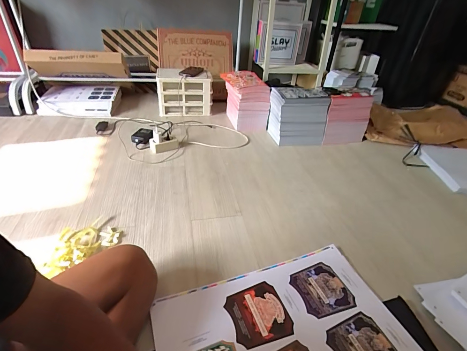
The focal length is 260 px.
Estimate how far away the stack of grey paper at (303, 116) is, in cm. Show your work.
Endpoints: (268, 116), (327, 116)
Real size ≈ 26.5 cm
Apparent size = 327 − 268 = 59 px
Depth = focal length × real size ÷ apparent size = 260 × 26.5 ÷ 59 = 116.8 cm
